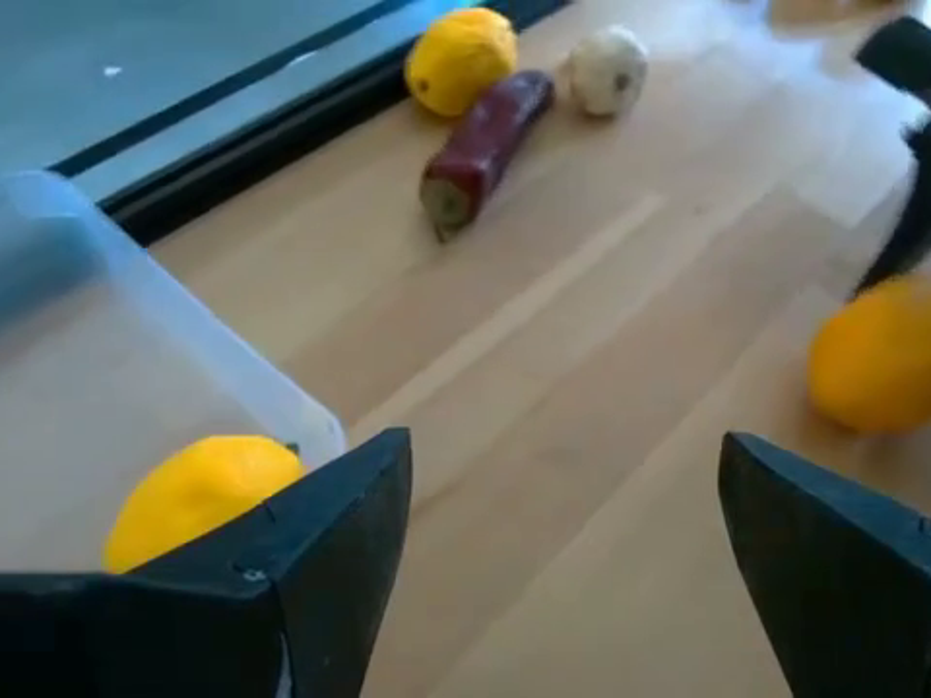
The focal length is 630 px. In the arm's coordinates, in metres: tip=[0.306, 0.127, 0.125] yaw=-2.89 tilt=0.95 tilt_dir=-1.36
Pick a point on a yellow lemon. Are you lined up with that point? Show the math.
Yellow lemon: at (227, 472)
Where the gripper would land if lowered straight down: (501, 624)
Offset right in the image: about -0.088 m
Offset up in the image: about 0.033 m
Image right, in the arm's axes = (cos(yaw), sin(yaw)) = (cos(-2.89), sin(-2.89)) = (-0.969, -0.249)
Image up, in the arm's axes = (-sin(yaw), cos(yaw)) = (0.249, -0.969)
Move = offset right * image right + offset up * image up = -0.088 * (-0.969, -0.249) + 0.033 * (0.249, -0.969) = (0.093, -0.010) m
Goal = tip + move = (0.306, 0.127) + (0.093, -0.010) = (0.399, 0.117) m
Length of the move = sqrt(0.093^2 + (-0.010)^2) = 0.094 m
Lined up (within 0.02 m)? 0.094 >= 0.02, so no
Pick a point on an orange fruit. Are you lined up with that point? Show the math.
Orange fruit: at (900, 355)
Where the gripper would land if lowered straight down: (501, 624)
Offset right in the image: about 0.148 m
Offset up in the image: about 0.087 m
Image right, in the arm's axes = (cos(yaw), sin(yaw)) = (cos(-2.89), sin(-2.89)) = (-0.969, -0.249)
Image up, in the arm's axes = (-sin(yaw), cos(yaw)) = (0.249, -0.969)
Move = offset right * image right + offset up * image up = 0.148 * (-0.969, -0.249) + 0.087 * (0.249, -0.969) = (-0.122, -0.121) m
Goal = tip + move = (0.306, 0.127) + (-0.122, -0.121) = (0.184, 0.006) m
Length of the move = sqrt((-0.122)^2 + (-0.121)^2) = 0.172 m
Lined up (within 0.02 m)? 0.172 >= 0.02, so no
